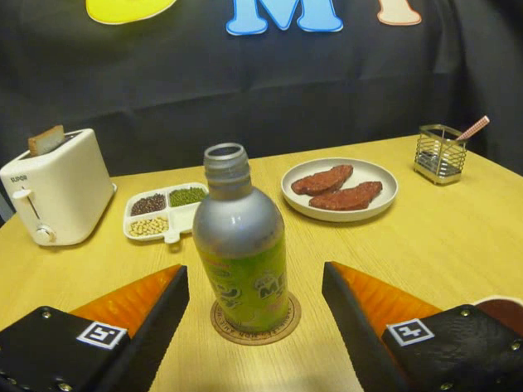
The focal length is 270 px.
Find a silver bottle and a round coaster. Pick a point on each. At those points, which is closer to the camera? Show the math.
Silver bottle: pixel (242, 235), depth: about 14.9 cm
Round coaster: pixel (258, 337), depth: about 19.9 cm
Depths: 14.9 < 19.9
Answer: silver bottle
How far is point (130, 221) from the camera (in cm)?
39.8
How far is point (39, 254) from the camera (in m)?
0.319
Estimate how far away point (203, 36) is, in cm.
60.7
